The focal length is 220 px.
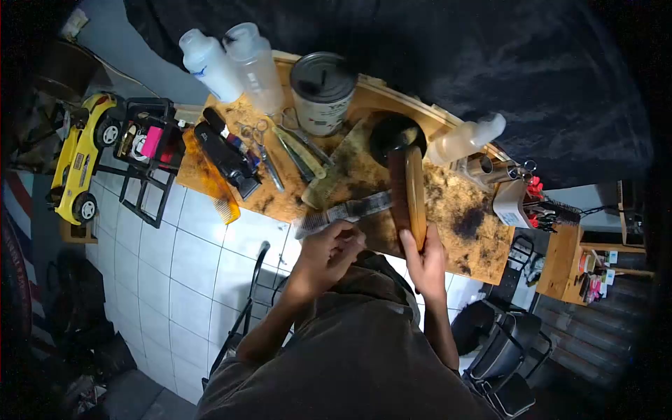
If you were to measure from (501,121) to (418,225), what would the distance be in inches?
7.80

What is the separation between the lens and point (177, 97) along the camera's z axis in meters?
0.59

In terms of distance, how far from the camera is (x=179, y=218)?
47.72 inches

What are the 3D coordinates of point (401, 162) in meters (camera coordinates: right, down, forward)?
(0.090, -0.069, 0.264)

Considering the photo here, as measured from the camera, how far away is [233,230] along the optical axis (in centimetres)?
128.8

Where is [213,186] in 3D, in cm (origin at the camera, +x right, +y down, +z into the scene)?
(-22.1, -5.4, 35.4)

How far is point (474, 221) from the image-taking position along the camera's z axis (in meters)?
0.39

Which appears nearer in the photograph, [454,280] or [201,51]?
[201,51]

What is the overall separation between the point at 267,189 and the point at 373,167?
7.65 inches

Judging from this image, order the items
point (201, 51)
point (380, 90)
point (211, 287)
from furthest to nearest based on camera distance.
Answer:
point (211, 287) → point (380, 90) → point (201, 51)

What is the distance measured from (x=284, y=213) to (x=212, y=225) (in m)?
1.12

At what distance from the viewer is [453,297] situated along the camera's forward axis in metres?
1.31

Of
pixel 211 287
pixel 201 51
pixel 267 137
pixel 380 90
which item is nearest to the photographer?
pixel 201 51

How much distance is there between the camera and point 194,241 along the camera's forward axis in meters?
1.23

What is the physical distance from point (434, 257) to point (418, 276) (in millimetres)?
37

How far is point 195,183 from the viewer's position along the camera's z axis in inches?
14.15

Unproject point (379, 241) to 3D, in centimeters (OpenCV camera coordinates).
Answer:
(8.5, 4.8, 37.9)

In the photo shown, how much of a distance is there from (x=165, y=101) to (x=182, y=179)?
565mm

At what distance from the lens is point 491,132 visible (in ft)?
0.69

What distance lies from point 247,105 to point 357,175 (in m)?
0.26

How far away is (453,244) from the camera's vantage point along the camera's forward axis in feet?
1.29

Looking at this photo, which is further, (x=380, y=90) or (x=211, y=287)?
(x=211, y=287)
